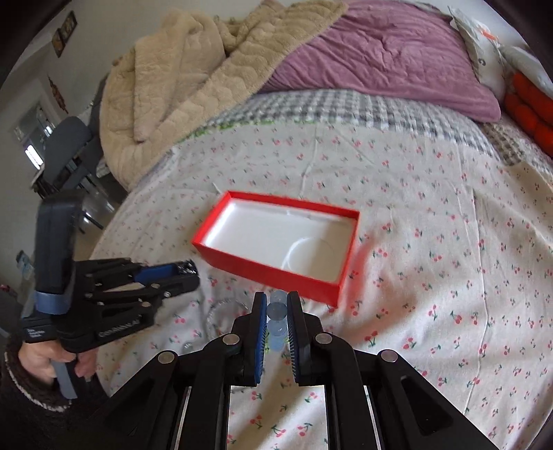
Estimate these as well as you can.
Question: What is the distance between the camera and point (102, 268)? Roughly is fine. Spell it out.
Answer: One hundred fifty-nine millimetres.

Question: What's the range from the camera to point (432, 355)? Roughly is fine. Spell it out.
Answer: One hundred fifty-four millimetres.

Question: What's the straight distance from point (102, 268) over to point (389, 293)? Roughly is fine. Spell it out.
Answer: Three hundred two millimetres.

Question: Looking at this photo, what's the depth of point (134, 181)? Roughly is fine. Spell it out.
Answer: Five hundred sixty-four millimetres.

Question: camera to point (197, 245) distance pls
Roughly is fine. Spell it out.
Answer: Two hundred forty-two millimetres.

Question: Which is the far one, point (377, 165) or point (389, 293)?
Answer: Point (377, 165).

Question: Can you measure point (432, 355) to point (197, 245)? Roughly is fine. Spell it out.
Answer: Two hundred ninety-three millimetres.

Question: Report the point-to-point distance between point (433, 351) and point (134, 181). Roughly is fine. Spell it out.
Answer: Eight hundred sixteen millimetres.

